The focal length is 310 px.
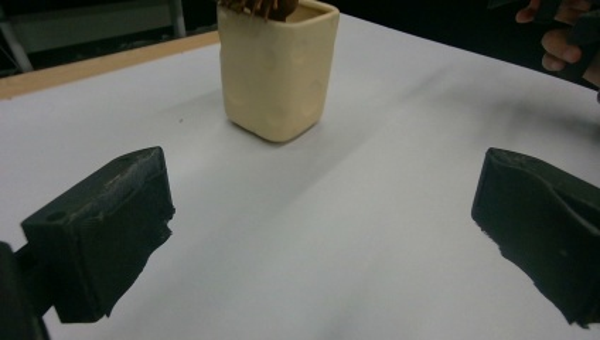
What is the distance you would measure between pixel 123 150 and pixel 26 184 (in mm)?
68

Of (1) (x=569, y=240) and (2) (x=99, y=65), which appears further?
(2) (x=99, y=65)

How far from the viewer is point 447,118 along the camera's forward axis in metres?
0.360

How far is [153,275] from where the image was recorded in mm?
176

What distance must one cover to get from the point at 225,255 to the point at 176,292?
3.5 cm

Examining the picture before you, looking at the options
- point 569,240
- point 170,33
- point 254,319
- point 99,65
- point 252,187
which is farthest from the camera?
point 170,33

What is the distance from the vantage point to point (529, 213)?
0.225 feet

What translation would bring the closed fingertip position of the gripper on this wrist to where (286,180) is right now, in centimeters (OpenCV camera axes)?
(-2.0, 0.3, 13.8)

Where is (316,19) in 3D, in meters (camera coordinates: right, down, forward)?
(0.013, -0.114, 0.231)

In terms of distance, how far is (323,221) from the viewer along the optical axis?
8.74 inches

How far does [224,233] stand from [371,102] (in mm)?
247

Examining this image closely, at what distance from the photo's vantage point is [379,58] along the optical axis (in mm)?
480

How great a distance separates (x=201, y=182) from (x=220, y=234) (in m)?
0.054

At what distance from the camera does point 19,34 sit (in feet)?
3.971

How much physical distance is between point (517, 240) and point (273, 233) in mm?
156

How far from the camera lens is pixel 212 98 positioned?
13.41 inches

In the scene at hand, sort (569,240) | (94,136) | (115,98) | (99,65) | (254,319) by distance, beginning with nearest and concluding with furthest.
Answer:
(569,240)
(254,319)
(94,136)
(115,98)
(99,65)

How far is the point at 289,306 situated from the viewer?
0.563ft

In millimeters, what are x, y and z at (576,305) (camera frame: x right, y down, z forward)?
(55, 27, 61)

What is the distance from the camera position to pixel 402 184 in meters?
0.263

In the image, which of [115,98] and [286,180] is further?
[115,98]

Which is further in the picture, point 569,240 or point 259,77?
point 259,77

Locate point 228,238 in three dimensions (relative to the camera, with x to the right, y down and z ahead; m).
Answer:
(-0.046, 0.046, 0.202)

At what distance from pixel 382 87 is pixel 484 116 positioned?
0.421ft

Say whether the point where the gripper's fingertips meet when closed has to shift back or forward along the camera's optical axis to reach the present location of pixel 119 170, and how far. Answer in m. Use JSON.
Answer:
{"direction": "back", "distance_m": 0.042}

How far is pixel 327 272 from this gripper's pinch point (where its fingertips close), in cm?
9.8

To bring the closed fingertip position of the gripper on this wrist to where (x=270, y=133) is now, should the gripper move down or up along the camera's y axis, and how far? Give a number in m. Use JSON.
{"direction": "up", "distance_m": 0.038}
